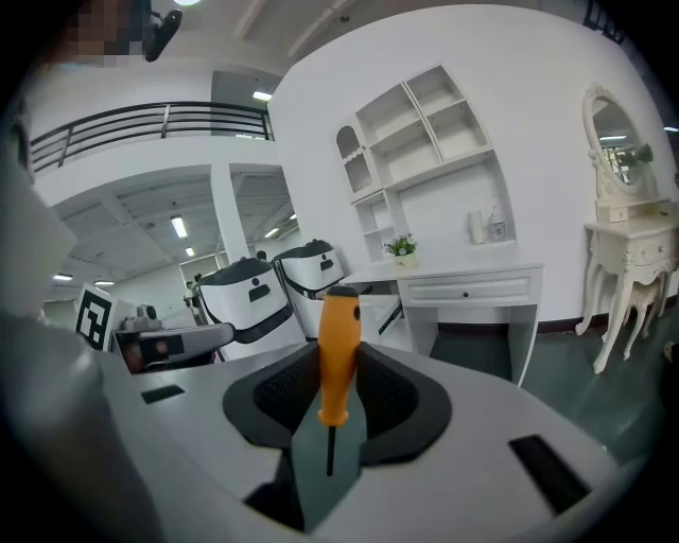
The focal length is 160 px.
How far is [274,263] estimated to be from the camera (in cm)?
147.0

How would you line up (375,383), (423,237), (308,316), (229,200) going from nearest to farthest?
(375,383) < (423,237) < (308,316) < (229,200)

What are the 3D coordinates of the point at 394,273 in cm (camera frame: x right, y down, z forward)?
(28.0, 2.4, 82.0)

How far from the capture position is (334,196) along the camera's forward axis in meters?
1.577

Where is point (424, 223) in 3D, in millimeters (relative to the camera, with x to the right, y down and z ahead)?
(624, -336, 1091)

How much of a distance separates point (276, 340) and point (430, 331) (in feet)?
3.670

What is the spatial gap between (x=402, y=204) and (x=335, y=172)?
76.4 cm

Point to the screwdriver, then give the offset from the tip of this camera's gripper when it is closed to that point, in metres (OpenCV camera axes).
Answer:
(340,339), offset (0.007, -0.009, -0.013)

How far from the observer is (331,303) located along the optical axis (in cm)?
9.7

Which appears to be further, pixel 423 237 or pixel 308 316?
pixel 308 316

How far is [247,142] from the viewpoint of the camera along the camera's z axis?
1675 mm

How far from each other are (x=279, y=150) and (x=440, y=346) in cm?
305.5

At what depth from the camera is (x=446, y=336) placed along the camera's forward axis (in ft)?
3.816

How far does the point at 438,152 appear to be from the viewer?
2.280 feet

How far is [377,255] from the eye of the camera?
1310 mm

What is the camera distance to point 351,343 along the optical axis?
9.4cm

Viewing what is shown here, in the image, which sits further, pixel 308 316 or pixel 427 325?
pixel 308 316

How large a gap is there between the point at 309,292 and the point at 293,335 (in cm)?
37.2
